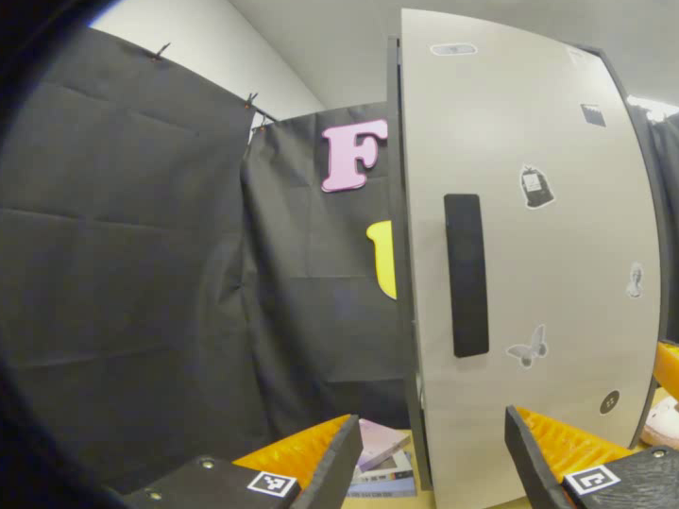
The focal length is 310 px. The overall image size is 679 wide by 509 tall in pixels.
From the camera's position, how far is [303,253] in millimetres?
1065

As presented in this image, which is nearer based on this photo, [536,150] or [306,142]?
[536,150]

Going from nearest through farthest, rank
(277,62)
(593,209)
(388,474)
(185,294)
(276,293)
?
(593,209) < (388,474) < (185,294) < (276,293) < (277,62)

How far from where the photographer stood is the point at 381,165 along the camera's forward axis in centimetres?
108.0

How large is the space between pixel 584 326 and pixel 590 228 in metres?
0.151

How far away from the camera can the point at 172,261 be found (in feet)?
2.827

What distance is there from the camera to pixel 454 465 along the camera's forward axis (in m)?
0.309

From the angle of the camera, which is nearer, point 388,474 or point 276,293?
point 388,474

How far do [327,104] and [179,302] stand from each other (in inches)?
110.34

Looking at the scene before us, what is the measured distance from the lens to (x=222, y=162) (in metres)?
1.098

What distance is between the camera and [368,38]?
5.953ft

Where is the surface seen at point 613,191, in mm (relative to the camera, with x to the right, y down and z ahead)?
(372, -107, 282)

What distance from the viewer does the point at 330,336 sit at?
981mm

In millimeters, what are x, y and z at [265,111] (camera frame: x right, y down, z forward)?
(-433, -817, 1384)

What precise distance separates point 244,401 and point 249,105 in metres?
1.409

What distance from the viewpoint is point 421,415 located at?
0.344 metres

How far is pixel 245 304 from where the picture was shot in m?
1.051

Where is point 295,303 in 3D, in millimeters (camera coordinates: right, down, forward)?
(-159, 189, 1027)

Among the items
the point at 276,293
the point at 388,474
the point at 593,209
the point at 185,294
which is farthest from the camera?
the point at 276,293

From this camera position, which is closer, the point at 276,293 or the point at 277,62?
the point at 276,293

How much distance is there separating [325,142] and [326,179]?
201 millimetres

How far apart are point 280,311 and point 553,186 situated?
36.79 inches

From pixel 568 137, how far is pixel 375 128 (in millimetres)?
912
